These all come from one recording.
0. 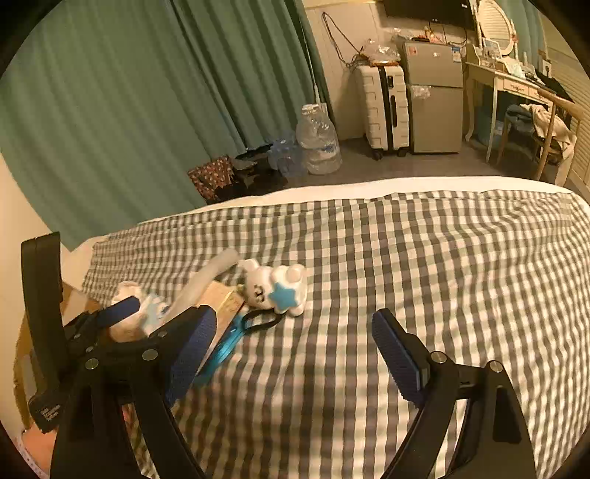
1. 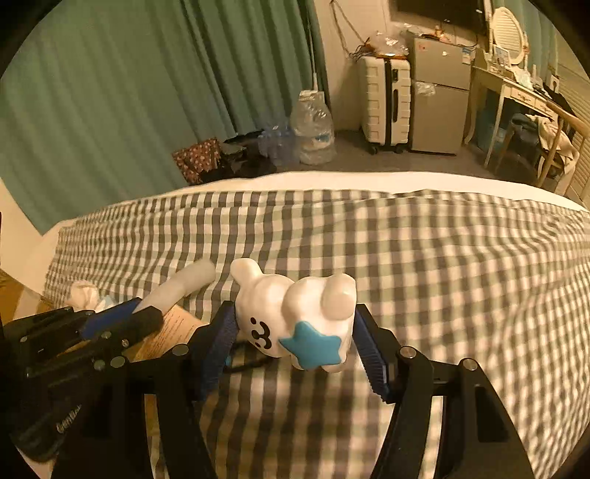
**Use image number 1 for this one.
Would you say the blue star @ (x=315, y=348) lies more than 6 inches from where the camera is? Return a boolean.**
False

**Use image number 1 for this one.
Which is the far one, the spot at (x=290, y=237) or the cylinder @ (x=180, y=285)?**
The spot at (x=290, y=237).

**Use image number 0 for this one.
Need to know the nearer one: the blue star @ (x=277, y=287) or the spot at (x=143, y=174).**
The blue star @ (x=277, y=287).

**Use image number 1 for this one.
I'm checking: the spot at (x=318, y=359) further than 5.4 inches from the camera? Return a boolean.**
False

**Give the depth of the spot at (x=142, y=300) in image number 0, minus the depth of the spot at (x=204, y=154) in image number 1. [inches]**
-41.6 inches.

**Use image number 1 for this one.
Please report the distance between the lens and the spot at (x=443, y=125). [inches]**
39.9 inches.

